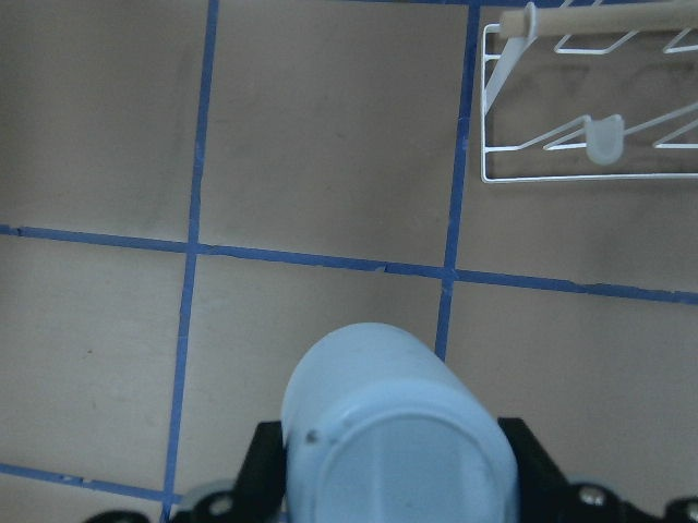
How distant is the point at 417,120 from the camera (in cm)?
44.8

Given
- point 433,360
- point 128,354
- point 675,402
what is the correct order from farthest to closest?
1. point 128,354
2. point 675,402
3. point 433,360

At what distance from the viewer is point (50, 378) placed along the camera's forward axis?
49.9 centimetres

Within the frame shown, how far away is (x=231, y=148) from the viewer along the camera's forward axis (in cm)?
47.0

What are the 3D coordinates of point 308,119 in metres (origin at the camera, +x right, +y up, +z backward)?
(-0.039, 0.129, -0.460)

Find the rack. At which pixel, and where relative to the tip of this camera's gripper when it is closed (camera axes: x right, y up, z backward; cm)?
[589,141], offset (12.1, 12.5, -12.3)

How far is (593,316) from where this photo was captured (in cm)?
43.4

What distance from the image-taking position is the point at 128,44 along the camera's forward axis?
480mm

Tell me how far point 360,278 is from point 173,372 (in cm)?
20.0

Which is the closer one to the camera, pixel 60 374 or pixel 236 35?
pixel 236 35

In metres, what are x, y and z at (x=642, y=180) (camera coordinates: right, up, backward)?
(0.245, 0.068, -0.425)

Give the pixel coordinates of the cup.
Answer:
(399, 436)

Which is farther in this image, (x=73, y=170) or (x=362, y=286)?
(x=73, y=170)

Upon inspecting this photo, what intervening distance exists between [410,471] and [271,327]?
35.0cm

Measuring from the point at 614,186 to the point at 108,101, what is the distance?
0.47 meters

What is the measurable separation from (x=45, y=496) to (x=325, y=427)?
51.4 cm

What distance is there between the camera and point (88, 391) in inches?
19.47

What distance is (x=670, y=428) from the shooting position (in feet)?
1.41

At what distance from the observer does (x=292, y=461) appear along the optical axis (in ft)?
0.44
